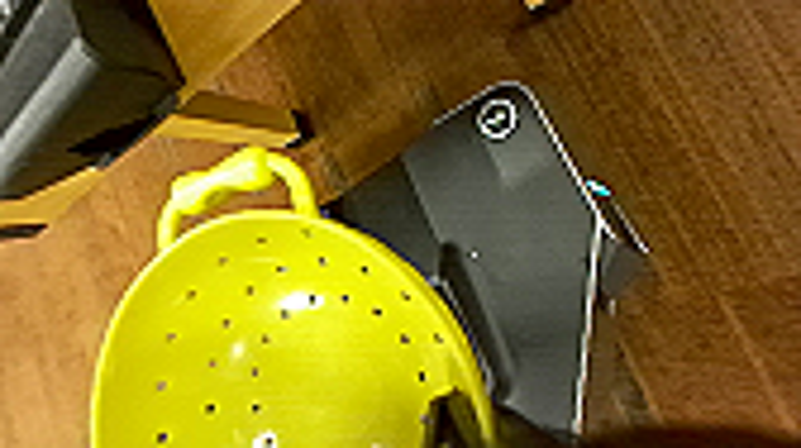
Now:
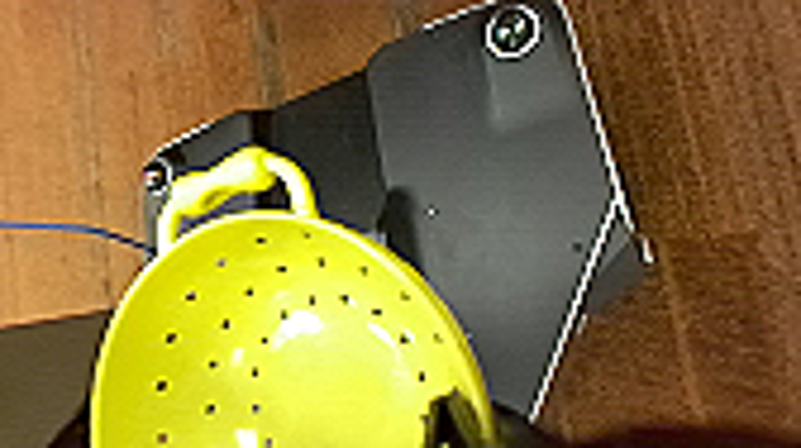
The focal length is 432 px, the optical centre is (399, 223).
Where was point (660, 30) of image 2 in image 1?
[667, 118]
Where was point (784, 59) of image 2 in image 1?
[784, 125]
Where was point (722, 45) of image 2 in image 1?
[726, 122]
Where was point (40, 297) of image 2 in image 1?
hidden
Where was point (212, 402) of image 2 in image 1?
moved
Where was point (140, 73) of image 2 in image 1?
hidden
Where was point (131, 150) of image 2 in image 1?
hidden
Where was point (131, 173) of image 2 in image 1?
hidden
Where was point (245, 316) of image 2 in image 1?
moved
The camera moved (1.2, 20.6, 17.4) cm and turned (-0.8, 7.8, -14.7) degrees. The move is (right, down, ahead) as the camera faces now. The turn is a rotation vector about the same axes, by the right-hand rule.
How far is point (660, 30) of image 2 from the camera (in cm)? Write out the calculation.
Same point in image 1: (667, 118)
Lens distortion: small
Without the rotation = (667, 118) rotated by (0.8, -7.8, 14.7) degrees = (609, 179)
Parallax in y = 179 - 30 = 149 px
Pixels from centre = 179 - 223 = -44 px
Depth = (focal length × move down - pixels from centre × move ahead) / parallax = (432 × 20.6 - (-44) × 17.4) / 149 = (8899.2 - (-765.6)) / 149 = 9664.8 / 149 = 64.9 cm
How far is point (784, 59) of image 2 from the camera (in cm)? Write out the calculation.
Same point in image 1: (784, 125)
Lens distortion: small
Without the rotation = (784, 125) rotated by (0.8, -7.8, 14.7) degrees = (701, 213)
Parallax in y = 213 - 59 = 154 px
Pixels from centre = 213 - 223 = -10 px
Depth = (focal length × move down - pixels from centre × move ahead) / parallax = (432 × 20.6 - (-10) × 17.4) / 154 = (8899.2 - (-174)) / 154 = 9073.2 / 154 = 58.9 cm
